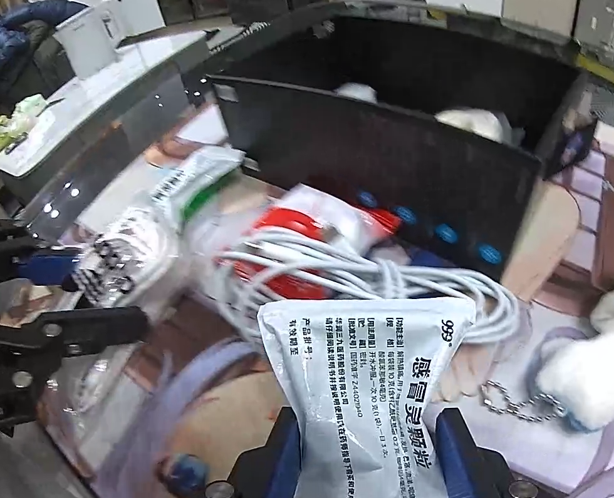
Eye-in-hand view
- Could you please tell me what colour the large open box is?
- The large open box is black.
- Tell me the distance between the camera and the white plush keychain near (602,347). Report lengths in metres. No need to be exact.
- 0.11 meters
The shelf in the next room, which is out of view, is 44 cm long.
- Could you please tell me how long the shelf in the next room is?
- 44 cm
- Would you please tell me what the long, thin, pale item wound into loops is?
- It is a coiled cable.
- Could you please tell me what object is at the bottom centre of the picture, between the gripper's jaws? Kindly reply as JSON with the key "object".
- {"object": "sachet with Chinese text"}
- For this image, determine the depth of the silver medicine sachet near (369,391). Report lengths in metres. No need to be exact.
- 0.10 meters
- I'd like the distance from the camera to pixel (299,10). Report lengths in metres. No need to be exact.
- 0.54 meters
